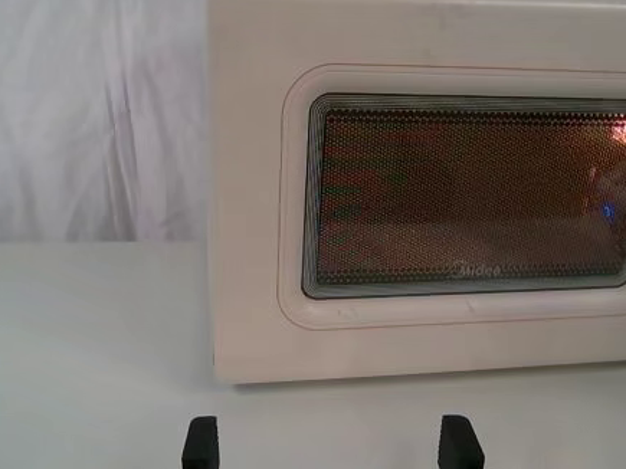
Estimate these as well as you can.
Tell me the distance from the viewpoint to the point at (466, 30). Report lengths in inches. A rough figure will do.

Approximately 12 inches.

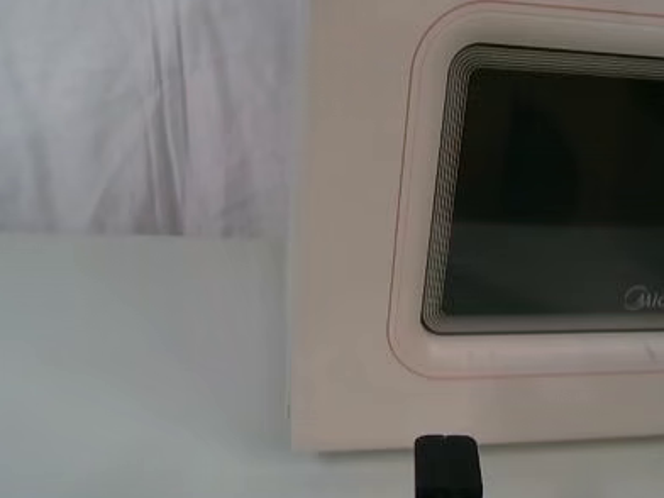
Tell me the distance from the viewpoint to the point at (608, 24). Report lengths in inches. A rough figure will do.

Approximately 9 inches.

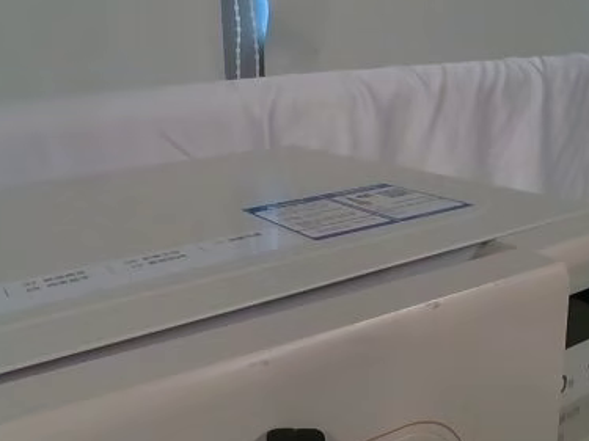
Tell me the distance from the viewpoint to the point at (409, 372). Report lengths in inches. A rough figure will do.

Approximately 8 inches.

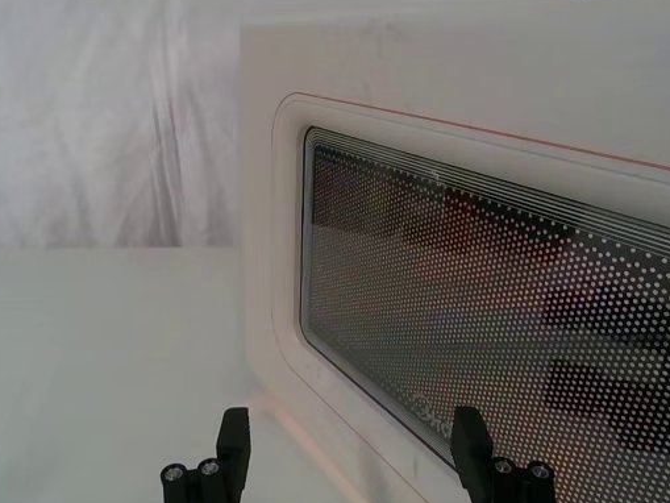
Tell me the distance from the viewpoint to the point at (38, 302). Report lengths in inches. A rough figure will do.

Approximately 20 inches.

